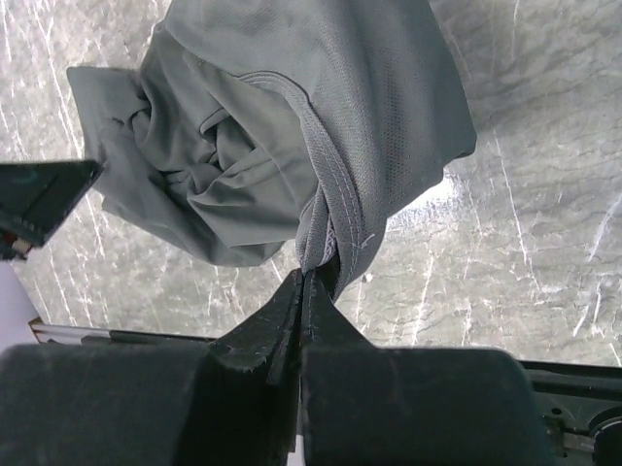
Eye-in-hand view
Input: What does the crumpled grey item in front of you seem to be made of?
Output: Knit or woven fabric
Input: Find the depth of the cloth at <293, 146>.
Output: Approximately 0.273 m.
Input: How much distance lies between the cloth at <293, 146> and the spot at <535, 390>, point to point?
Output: Approximately 0.248 m.
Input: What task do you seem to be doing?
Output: Folding or straightening a garment
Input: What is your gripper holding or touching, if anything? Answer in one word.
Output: Cloth
